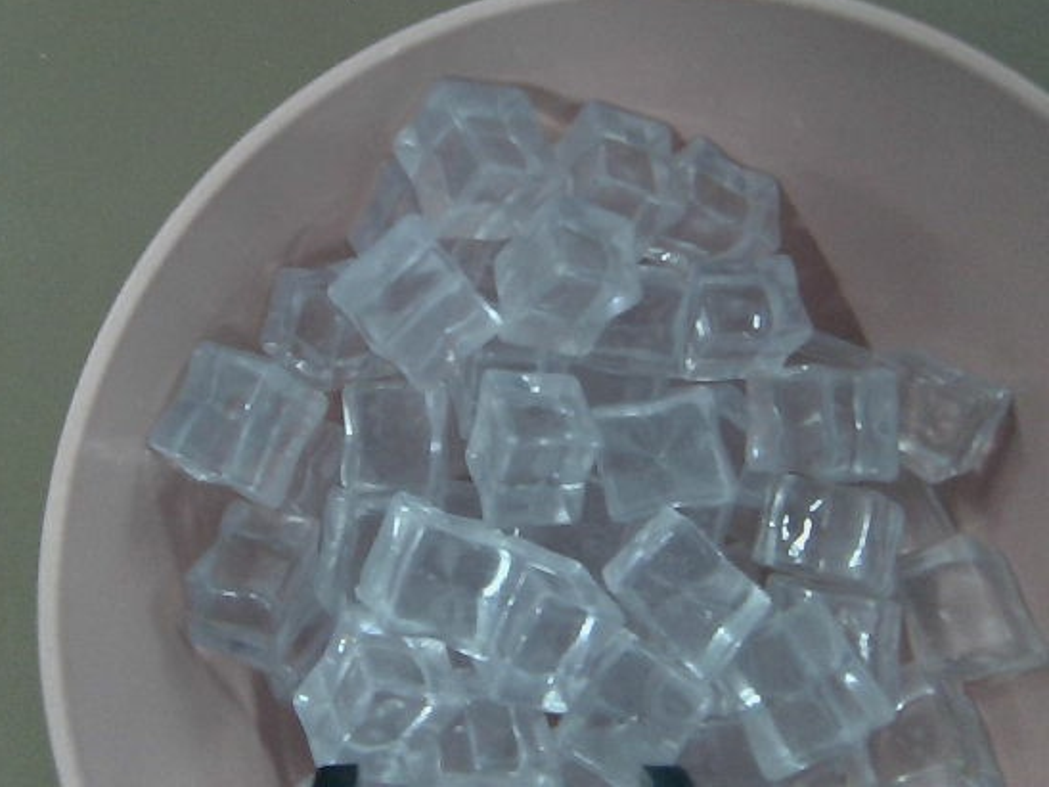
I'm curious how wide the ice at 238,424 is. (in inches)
1.0 inches

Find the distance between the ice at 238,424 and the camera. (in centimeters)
17.0 centimeters or so.

